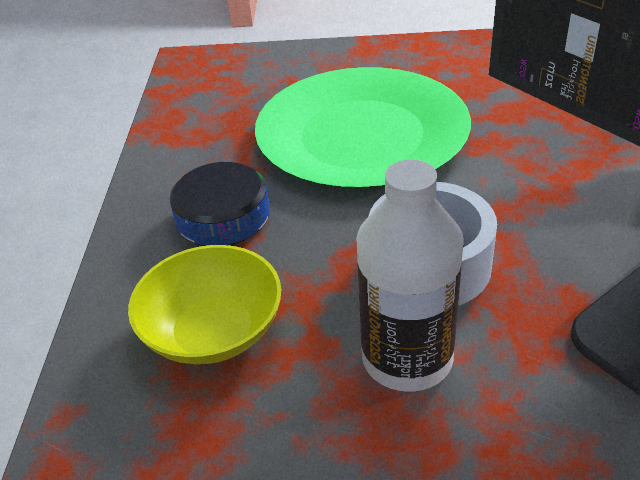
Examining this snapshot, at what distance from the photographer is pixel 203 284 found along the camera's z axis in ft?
1.918

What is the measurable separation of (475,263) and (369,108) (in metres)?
0.288

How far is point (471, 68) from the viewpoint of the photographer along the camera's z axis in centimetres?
83.1

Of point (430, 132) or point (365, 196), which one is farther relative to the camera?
point (430, 132)

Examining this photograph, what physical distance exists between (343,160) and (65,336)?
30.3 centimetres

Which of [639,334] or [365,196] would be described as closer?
[639,334]

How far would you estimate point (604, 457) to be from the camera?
46.1cm

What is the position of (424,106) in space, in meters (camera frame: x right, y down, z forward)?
(0.109, -0.139, 0.761)

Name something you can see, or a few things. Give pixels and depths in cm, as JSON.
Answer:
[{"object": "can", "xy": [220, 204], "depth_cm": 62.1}, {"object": "bottle", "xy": [409, 281], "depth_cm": 43.5}]

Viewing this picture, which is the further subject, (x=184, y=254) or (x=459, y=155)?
(x=459, y=155)

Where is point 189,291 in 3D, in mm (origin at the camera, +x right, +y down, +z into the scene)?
(-104, 41, 582)

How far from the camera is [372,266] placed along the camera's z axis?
0.442 metres

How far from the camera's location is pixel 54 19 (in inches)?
108.73

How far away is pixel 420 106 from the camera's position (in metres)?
0.764

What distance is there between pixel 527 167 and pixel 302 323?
0.911 ft

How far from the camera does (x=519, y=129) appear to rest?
734 millimetres

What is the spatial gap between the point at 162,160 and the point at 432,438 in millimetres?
406

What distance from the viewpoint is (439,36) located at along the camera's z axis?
893 mm
